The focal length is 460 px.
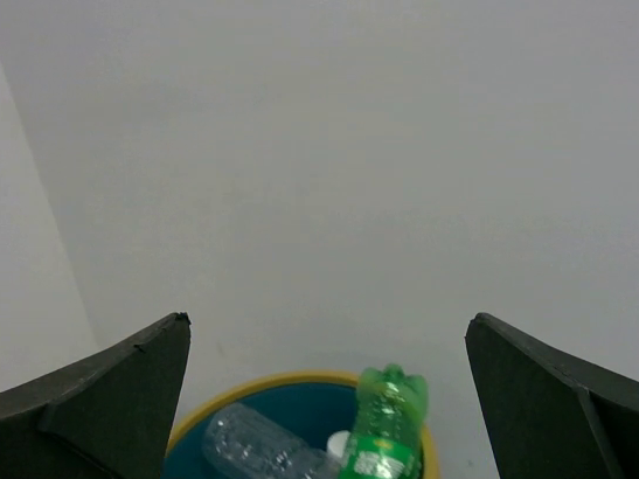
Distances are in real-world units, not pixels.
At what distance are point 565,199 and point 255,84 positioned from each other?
34.0 cm

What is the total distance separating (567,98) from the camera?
349 mm

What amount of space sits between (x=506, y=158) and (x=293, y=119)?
0.227 meters

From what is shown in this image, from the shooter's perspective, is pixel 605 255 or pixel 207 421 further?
pixel 207 421

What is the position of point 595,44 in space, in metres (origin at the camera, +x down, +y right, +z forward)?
(-0.141, 0.200, 0.329)

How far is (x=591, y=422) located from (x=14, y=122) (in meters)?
0.968

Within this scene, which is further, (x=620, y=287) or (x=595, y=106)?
(x=620, y=287)

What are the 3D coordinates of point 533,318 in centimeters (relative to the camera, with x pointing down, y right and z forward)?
(7.3, 19.9, 41.6)

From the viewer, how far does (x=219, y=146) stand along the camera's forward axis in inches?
22.94

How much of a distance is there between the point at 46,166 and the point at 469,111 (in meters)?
0.761

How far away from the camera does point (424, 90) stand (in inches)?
16.19

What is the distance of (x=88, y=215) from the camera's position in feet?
2.668

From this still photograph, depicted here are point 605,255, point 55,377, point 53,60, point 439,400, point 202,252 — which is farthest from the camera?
point 53,60

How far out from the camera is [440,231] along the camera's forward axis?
0.445 meters

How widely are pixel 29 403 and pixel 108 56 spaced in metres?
0.680

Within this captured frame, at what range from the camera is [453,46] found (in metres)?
0.385

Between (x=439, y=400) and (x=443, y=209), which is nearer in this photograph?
(x=443, y=209)

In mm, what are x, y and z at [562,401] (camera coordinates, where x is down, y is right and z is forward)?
(31, 47, 86)

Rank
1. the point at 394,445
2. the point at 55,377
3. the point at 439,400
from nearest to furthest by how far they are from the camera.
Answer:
the point at 55,377 → the point at 394,445 → the point at 439,400

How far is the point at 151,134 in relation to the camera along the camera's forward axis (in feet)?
2.139

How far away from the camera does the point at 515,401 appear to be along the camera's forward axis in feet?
0.353

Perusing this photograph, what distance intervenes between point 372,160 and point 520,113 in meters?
0.146

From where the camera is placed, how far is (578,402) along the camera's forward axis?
79 millimetres
